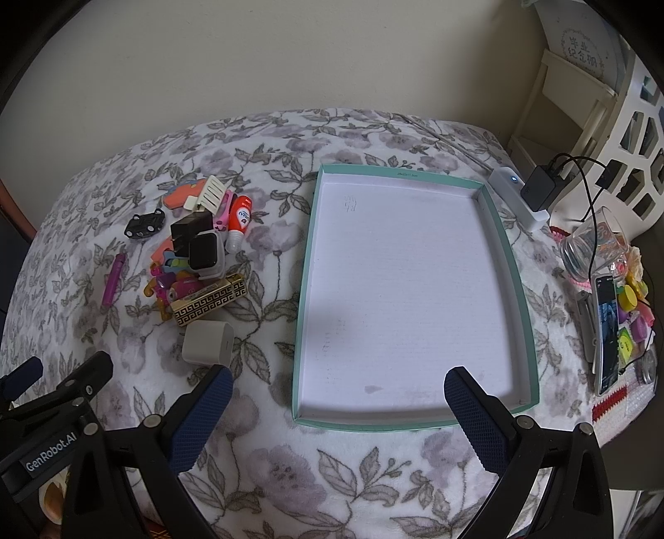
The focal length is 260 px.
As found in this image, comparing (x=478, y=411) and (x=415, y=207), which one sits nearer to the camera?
(x=478, y=411)

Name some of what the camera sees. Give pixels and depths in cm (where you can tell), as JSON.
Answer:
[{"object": "phone", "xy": [606, 332]}, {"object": "glass jar", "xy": [591, 245]}, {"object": "charger", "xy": [207, 343], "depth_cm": 20.4}, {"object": "white power strip", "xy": [514, 193], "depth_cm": 29.9}, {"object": "teal-rimmed tray", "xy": [477, 269], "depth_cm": 26.6}]

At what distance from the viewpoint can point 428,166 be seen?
347mm

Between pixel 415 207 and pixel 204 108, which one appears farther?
pixel 204 108

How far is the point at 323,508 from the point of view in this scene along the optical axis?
164 millimetres

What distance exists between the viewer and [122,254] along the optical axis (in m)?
0.272

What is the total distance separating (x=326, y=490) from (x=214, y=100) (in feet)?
2.266

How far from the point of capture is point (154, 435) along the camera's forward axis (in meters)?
0.054

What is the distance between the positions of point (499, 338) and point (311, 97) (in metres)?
0.545

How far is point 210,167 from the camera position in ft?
1.125

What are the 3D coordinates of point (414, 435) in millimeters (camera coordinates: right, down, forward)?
(70, 128, 195)

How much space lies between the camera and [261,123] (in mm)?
408

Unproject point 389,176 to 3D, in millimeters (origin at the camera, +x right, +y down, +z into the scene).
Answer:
(69, -152, 308)

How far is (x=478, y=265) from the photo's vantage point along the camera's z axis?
0.269 m

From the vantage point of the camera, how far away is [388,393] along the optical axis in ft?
0.692

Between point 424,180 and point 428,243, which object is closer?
point 428,243

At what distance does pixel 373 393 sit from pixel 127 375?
0.892 feet

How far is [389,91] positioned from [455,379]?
0.555m
